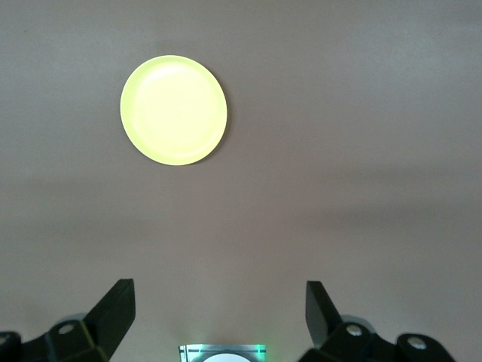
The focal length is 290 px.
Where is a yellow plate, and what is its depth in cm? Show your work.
Location: (173, 101)
Edges: (173, 56), (173, 164)
Apparent size = 164 - 56 = 108 px
Actual size ≈ 18.6 cm
Depth = focal length × actual size / apparent size = 290 × 18.6 / 108 = 49.9 cm
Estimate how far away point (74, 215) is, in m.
0.575
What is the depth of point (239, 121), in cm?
52.1
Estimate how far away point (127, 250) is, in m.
0.592
